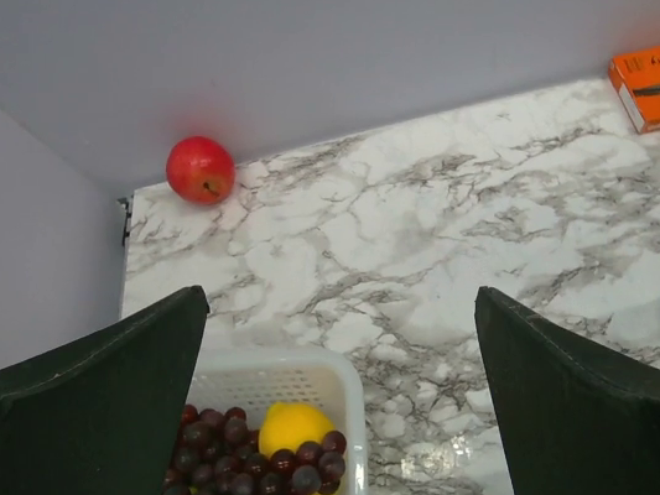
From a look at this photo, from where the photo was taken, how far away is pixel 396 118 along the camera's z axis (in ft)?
1.96

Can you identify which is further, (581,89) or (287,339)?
(581,89)

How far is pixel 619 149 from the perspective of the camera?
507 mm

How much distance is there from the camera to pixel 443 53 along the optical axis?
1.686 feet

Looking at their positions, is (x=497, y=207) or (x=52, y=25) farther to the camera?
(x=497, y=207)

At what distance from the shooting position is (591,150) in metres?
0.52

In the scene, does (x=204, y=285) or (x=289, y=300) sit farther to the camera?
(x=204, y=285)

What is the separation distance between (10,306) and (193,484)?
25.3 cm

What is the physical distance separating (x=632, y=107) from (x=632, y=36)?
0.270 feet

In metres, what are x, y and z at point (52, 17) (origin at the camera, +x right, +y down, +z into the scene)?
(-0.243, -0.202, 0.432)

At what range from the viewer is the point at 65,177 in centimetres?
59.6

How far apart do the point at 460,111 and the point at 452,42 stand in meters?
0.10

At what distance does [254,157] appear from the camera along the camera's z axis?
2.073 ft

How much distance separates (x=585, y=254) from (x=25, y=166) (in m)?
0.60

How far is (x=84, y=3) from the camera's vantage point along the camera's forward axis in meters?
0.42

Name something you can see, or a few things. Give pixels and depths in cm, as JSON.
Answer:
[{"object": "white basket", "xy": [347, 394], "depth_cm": 36.5}]

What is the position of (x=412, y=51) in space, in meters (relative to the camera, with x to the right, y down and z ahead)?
(0.089, -0.209, 0.506)

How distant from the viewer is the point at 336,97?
1.827 feet
